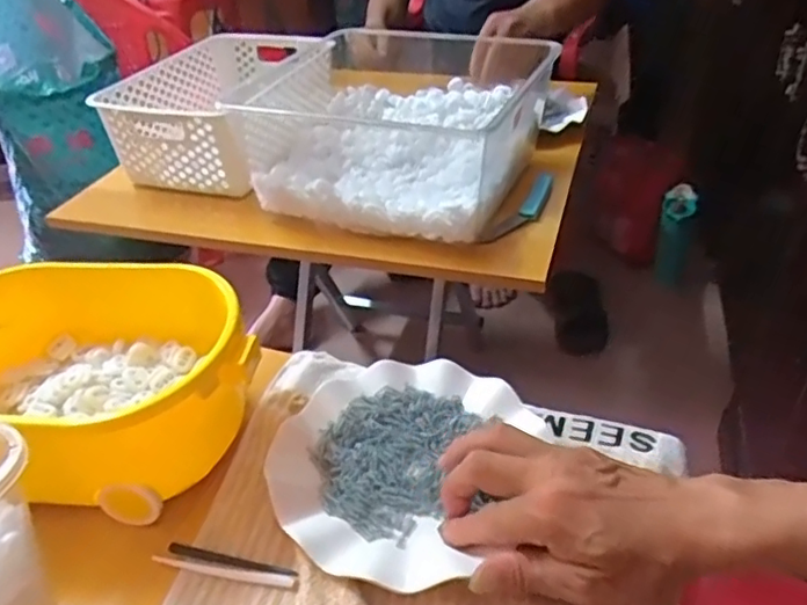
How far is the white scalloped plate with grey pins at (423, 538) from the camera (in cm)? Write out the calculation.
Opposite edges: (272, 441), (552, 439)
Physical span ≈ 19.0 cm
Apparent span = √((552 - 272)² + (441 - 439)²) = 280 px
Focal length ≈ 680 px
Depth = focal length · physical span / apparent span = 680 · 19.0 / 280 = 46.1 cm
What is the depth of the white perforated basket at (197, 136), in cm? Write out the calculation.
Opposite edges: (112, 144), (320, 39)
Physical span ≈ 31.4 cm
Apparent span = √((320 - 112)² + (144 - 39)²) = 233 px
Depth = focal length · physical span / apparent span = 680 · 31.4 / 233 = 91.6 cm
